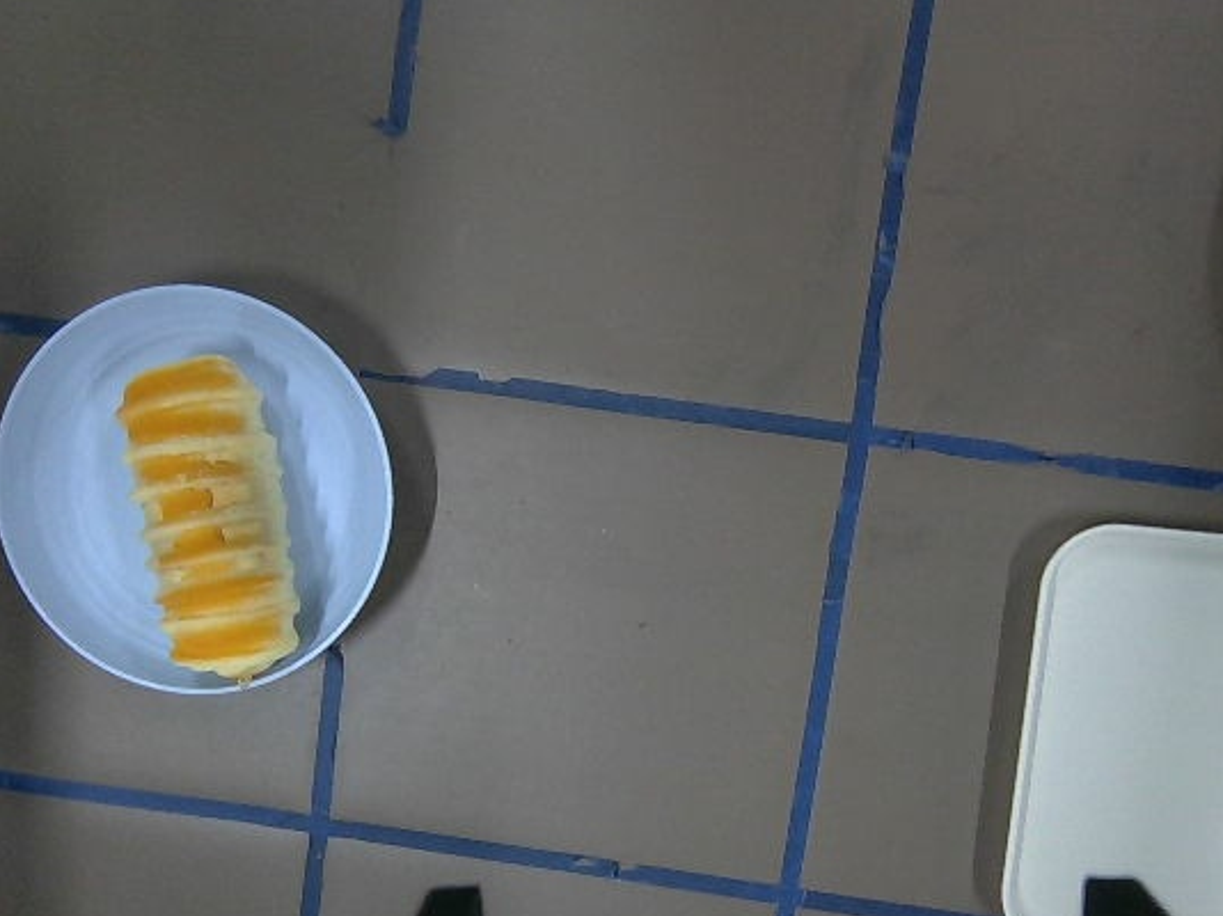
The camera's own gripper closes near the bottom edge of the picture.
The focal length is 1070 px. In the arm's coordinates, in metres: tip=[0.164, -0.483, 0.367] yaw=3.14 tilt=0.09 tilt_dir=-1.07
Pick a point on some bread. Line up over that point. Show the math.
Bread: at (202, 449)
Spot straight below the gripper: (760, 621)
Offset right in the image ≈ -0.257 m
Offset up in the image ≈ 0.091 m
Image right, in the arm's axes = (cos(yaw), sin(yaw)) = (cos(3.14), sin(3.14)) = (-1.000, 0.002)
Image up, in the arm's axes = (-sin(yaw), cos(yaw)) = (-0.002, -1.000)
Move = offset right * image right + offset up * image up = -0.257 * (-1.000, 0.002) + 0.091 * (-0.002, -1.000) = (0.257, -0.092) m
New position = tip + move = (0.164, -0.483) + (0.257, -0.092) = (0.421, -0.575) m
Length of the move = sqrt(0.257^2 + (-0.092)^2) = 0.273 m
Lined up before the move (within 0.02 m)? 0.273 >= 0.02, so no
